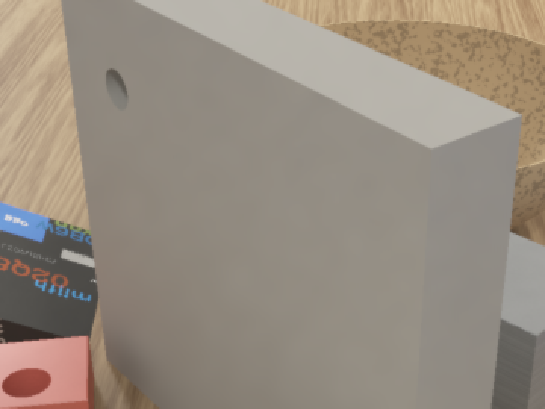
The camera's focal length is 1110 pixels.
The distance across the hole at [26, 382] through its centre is 2 cm.
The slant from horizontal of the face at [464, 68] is 65 degrees.
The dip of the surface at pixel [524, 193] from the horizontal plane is 76 degrees.
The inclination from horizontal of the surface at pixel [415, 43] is 78 degrees.
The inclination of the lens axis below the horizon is 29 degrees.
